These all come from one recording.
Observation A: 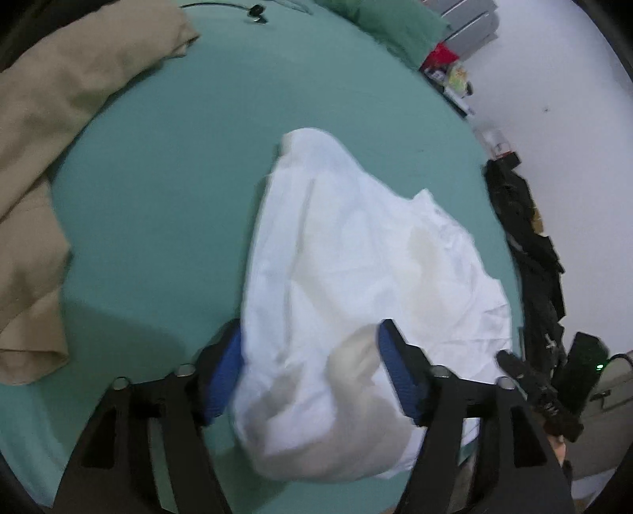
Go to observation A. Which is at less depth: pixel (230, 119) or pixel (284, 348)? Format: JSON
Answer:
{"answer": "pixel (284, 348)"}
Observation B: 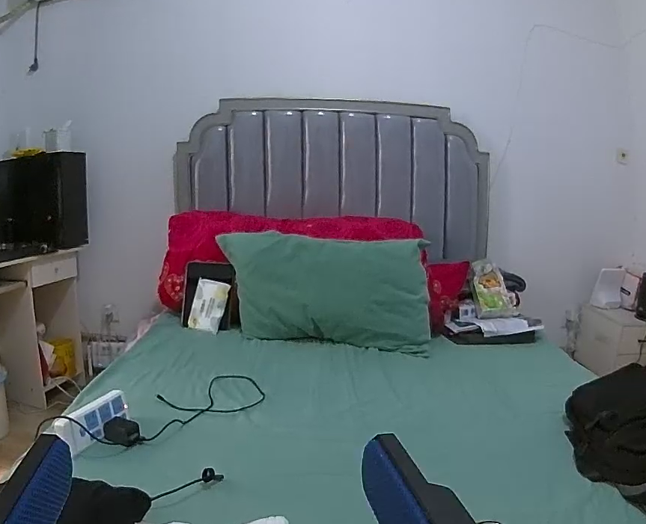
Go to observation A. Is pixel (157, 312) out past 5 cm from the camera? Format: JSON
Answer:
{"answer": true}
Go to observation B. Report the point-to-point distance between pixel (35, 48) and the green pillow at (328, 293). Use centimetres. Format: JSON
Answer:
{"answer_cm": 197.8}
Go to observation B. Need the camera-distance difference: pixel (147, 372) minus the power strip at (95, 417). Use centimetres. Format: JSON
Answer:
{"answer_cm": 36.1}
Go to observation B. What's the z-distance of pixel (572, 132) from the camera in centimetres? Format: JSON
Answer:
{"answer_cm": 219.2}
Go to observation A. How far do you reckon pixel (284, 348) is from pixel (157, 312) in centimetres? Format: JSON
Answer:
{"answer_cm": 6.1}
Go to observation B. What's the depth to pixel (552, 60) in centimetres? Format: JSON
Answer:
{"answer_cm": 213.8}
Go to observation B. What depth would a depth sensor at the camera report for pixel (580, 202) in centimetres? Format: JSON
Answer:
{"answer_cm": 224.3}
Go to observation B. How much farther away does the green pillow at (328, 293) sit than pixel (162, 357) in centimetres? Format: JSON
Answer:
{"answer_cm": 19.6}
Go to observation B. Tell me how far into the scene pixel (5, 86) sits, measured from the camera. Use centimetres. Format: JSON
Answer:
{"answer_cm": 191.5}
